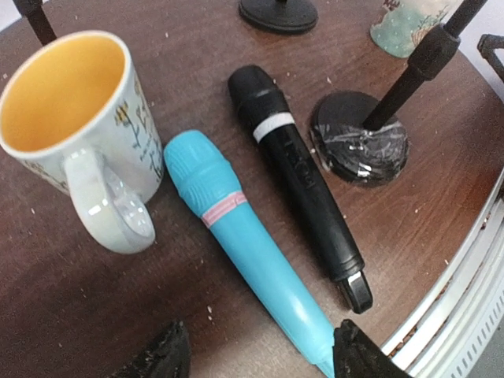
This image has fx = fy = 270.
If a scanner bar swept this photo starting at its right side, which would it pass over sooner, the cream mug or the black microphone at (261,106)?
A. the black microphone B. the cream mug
A.
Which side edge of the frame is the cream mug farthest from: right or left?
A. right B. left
A.
